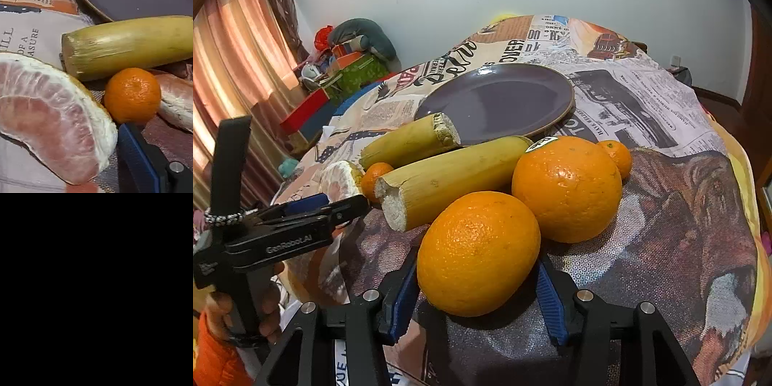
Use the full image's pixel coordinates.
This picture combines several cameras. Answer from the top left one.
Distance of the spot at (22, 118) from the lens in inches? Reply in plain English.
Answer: Around 4.2 inches.
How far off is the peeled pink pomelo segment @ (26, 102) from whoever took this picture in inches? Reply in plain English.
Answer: Roughly 4.2 inches.
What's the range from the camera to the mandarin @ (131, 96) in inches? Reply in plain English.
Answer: I'd say 4.8 inches.
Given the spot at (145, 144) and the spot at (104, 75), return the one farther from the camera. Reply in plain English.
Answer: It would be the spot at (104, 75).
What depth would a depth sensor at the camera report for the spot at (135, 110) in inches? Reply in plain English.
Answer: It's 4.8 inches away.
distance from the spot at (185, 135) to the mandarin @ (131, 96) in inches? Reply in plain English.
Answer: Roughly 2.4 inches.
